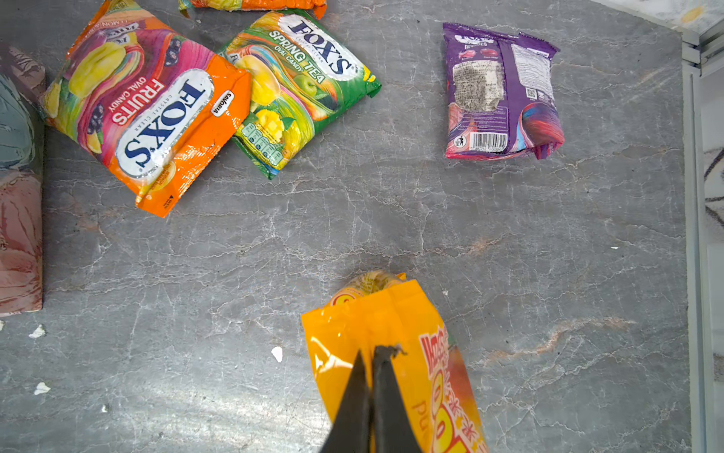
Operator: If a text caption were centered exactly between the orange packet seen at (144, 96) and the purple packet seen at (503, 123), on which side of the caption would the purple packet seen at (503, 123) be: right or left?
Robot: right
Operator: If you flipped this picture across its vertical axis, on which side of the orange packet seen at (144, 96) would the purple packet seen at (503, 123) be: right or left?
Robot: left
